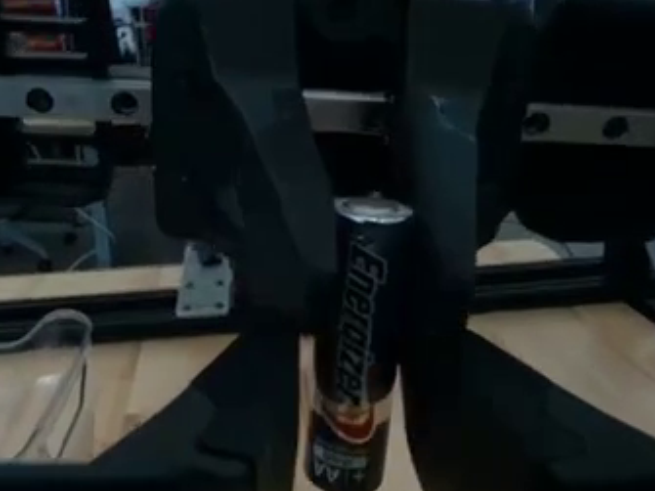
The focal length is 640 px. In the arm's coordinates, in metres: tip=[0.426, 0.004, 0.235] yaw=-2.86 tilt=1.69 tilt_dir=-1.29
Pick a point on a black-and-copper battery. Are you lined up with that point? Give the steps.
Black-and-copper battery: pixel (362, 331)
Going straight down, the gripper lands at: (344, 331)
Offset right in the picture ≈ 0.001 m
Offset up in the picture ≈ -0.017 m
Picture right, in the arm's axes = (cos(yaw), sin(yaw)) = (cos(-2.86), sin(-2.86)) = (-0.961, -0.278)
Picture up, in the arm's axes = (-sin(yaw), cos(yaw)) = (0.278, -0.961)
Move = offset right × picture right + offset up × picture up = 0.001 × (-0.961, -0.278) + (-0.017) × (0.278, -0.961) = (-0.006, 0.016) m
New position = tip + move = (0.426, 0.004) + (-0.006, 0.016) = (0.420, 0.020) m
Length of the move = √((-0.006)² + 0.016²) = 0.017 m
Lined up (within 0.02 m)? 0.017 < 0.02, so yes
